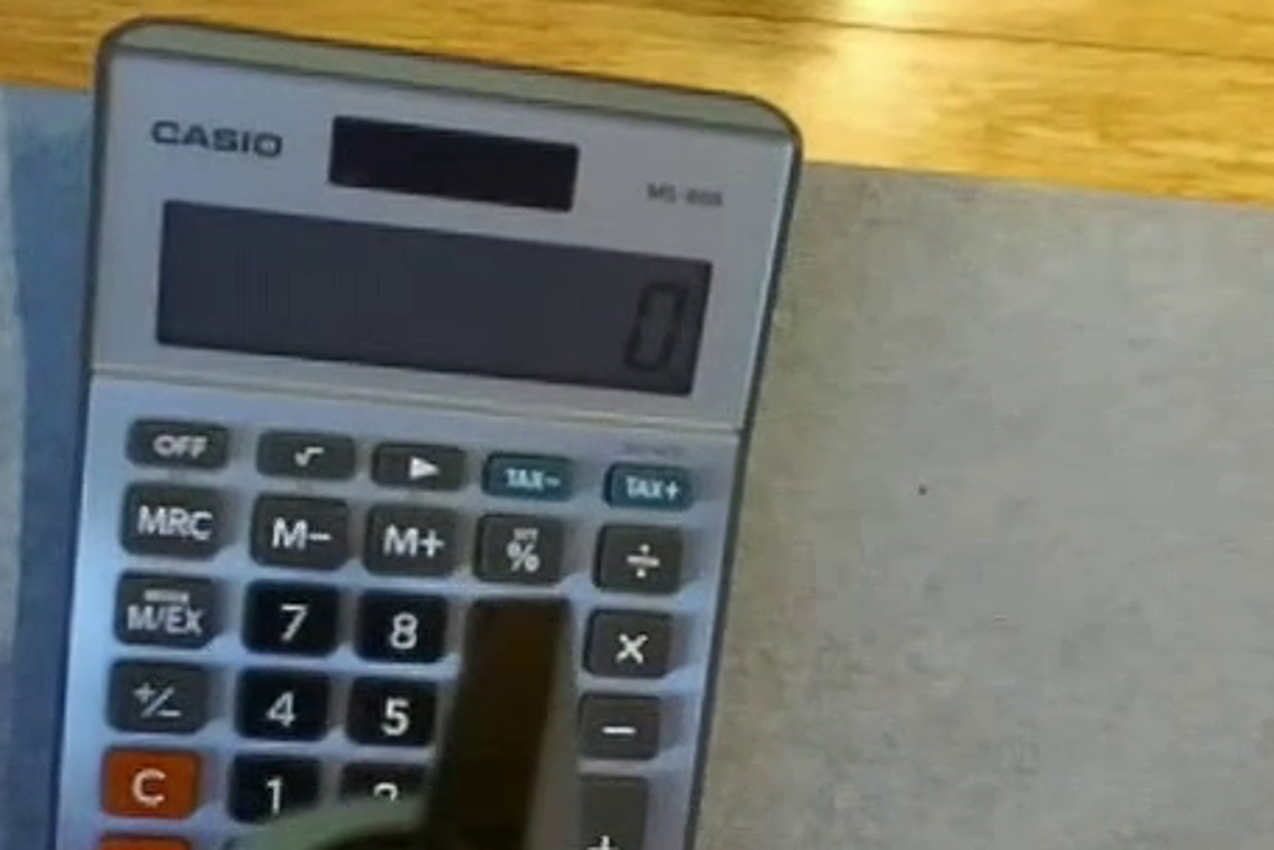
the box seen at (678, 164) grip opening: Box not found
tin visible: 0
